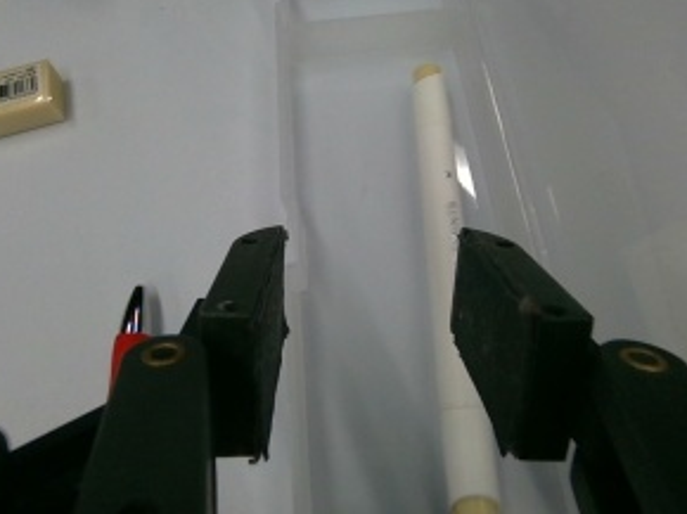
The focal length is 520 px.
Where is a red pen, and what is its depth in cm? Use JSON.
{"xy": [136, 306], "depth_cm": 15.7}
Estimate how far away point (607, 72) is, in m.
0.195
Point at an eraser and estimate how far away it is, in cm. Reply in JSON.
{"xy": [15, 98], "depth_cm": 19.2}
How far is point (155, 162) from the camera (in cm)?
19.1
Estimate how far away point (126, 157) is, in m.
0.192
